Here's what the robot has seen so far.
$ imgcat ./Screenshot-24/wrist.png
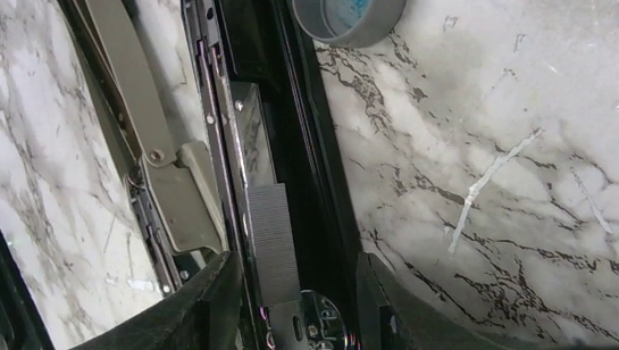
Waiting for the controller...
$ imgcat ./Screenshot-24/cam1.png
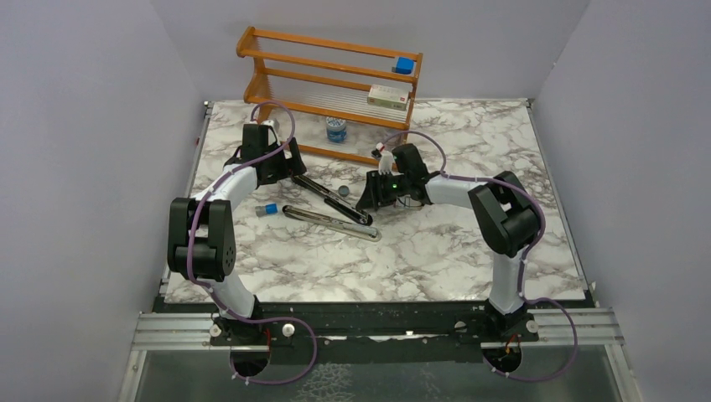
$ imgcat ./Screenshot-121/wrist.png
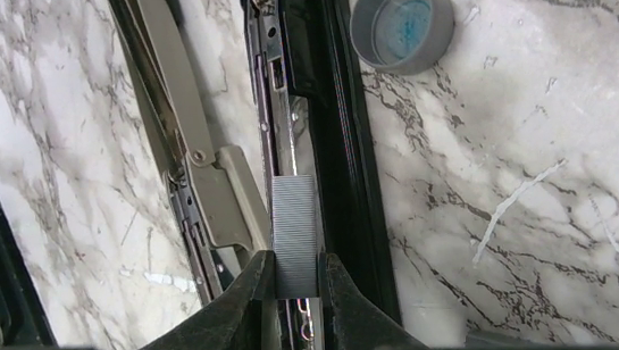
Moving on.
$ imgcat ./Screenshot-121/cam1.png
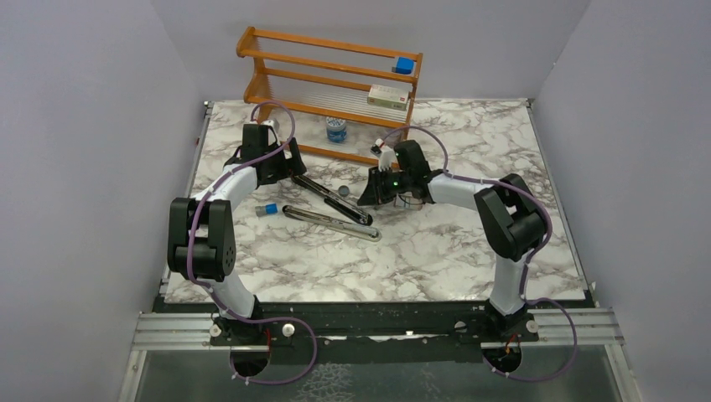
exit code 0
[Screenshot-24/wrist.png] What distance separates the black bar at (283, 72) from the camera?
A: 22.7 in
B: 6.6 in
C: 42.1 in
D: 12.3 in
B

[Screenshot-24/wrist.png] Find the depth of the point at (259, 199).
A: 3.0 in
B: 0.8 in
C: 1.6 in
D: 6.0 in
D

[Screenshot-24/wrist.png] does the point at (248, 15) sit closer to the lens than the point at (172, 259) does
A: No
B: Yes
B

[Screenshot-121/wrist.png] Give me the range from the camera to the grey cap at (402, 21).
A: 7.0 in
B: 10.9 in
A

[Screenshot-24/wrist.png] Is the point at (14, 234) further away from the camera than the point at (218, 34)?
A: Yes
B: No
A

